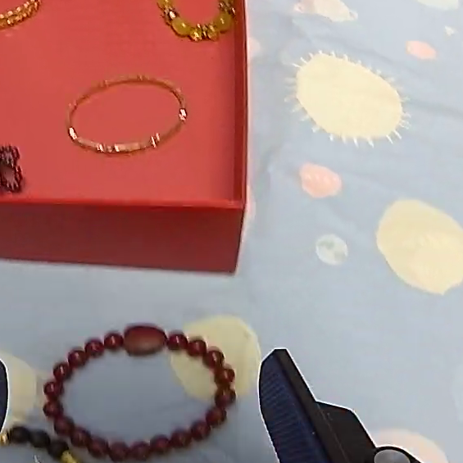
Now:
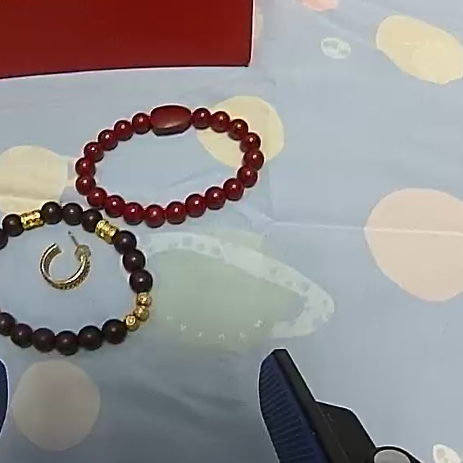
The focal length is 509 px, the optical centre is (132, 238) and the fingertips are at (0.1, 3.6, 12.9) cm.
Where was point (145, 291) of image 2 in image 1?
out of view
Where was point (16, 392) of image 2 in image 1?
out of view
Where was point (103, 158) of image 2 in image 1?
[73, 376]
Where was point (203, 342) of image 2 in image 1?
out of view
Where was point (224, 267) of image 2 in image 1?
out of view
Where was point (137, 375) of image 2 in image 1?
out of view
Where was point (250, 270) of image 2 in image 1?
out of view
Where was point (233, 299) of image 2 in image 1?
out of view
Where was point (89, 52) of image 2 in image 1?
[68, 251]
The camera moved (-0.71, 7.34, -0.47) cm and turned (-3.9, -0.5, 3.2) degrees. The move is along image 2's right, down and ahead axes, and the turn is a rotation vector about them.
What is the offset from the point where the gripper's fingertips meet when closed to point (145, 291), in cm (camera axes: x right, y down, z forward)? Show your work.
Same point in image 1: out of view, so can't triangulate
Depth ≈ 16.9 cm
Right of the camera = (x − centre x) × depth ÷ focal length = (145 − 132) × 16.9 ÷ 509 = 0.4 cm
Down from the camera = (y − centre y) × depth ÷ focal length = (291 − 238) × 16.9 ÷ 509 = 1.8 cm
Offset = (right, down, depth) − fingertips = (0.4, 1.8, 16.9) − (0.1, 3.6, 12.9) = (0.3, -1.8, 4.0) cm
Between the fingers? no
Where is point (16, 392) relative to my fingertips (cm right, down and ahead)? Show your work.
Same point in image 1: out of view, so can't triangulate
Depth ≈ 16.2 cm
Right of the camera ≈ -3.9 cm
Down from the camera ≈ 5.1 cm
Offset = (right, down, depth) − fingertips = (-3.9, 5.1, 16.2) − (0.1, 3.6, 12.9) = (-4.0, 1.5, 3.3) cm
Between the fingers? no
